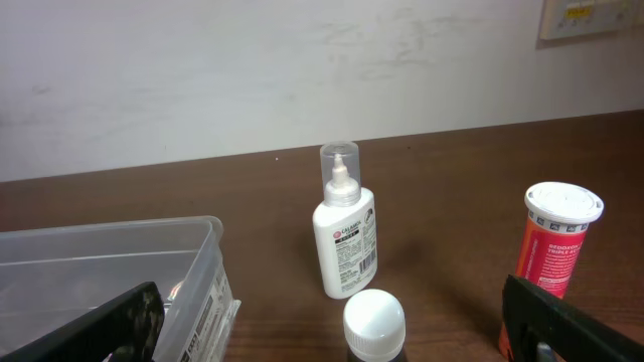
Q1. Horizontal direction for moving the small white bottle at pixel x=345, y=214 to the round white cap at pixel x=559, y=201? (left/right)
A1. Right.

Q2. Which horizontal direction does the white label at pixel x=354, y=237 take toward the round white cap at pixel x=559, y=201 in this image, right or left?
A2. Right.

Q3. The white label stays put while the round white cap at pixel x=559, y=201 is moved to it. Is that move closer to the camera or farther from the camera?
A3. Farther.

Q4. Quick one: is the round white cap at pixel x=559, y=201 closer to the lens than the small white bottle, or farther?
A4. Closer.

